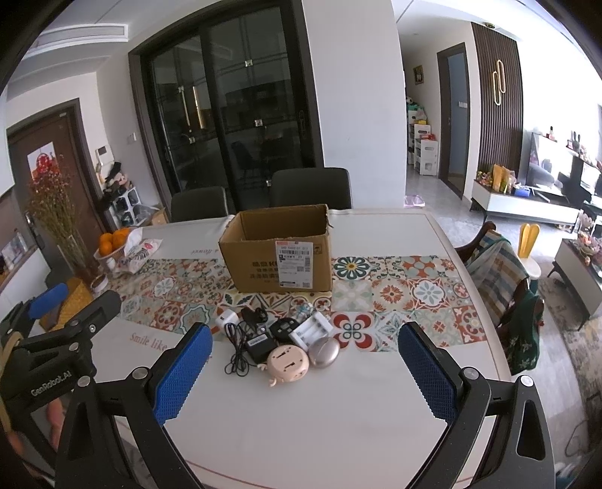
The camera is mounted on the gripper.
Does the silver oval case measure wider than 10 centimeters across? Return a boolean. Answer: false
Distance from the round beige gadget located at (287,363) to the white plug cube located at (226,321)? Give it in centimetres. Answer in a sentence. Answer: Between the white plug cube and the round beige gadget, the distance is 16 centimeters.
